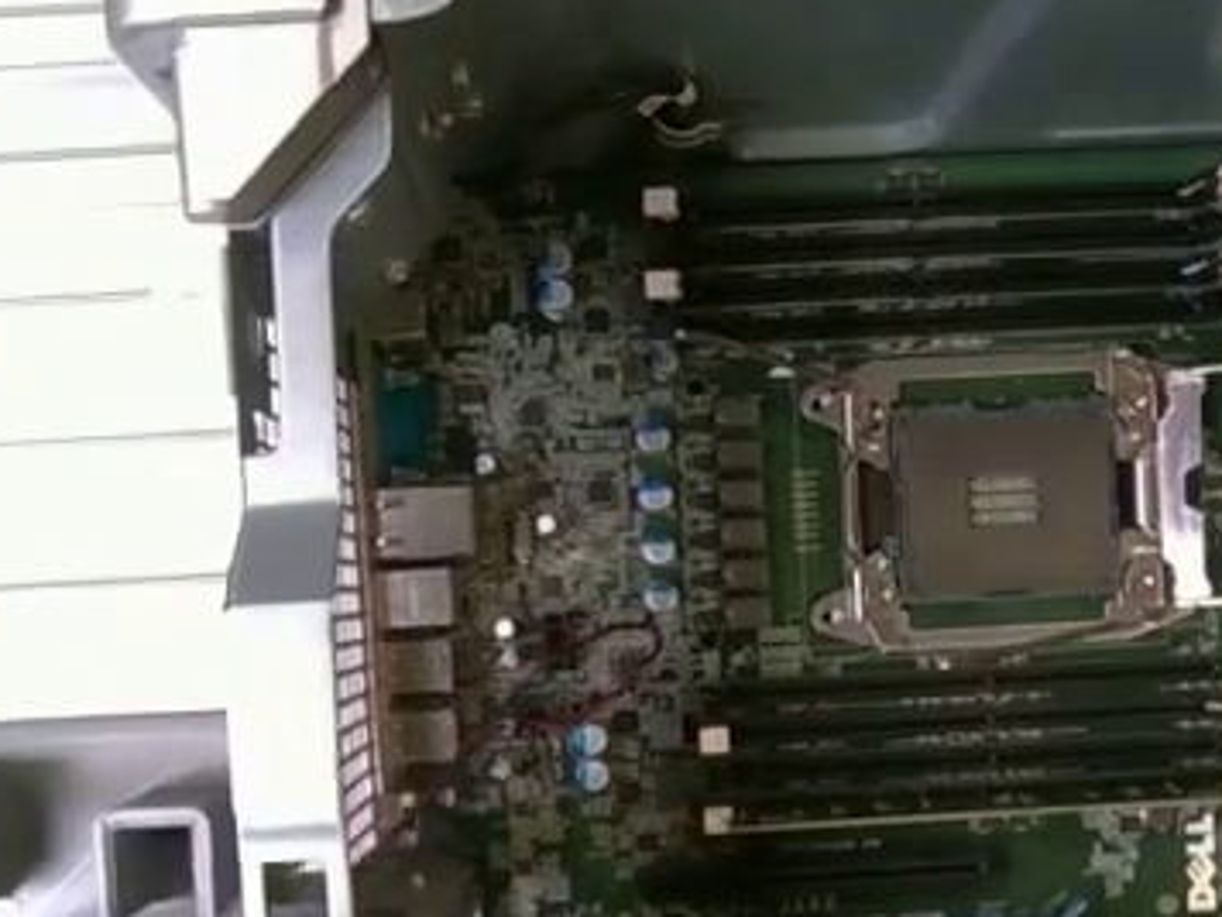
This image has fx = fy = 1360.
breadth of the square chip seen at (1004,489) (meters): 0.057
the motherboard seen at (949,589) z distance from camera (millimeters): 355
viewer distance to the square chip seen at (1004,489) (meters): 0.355
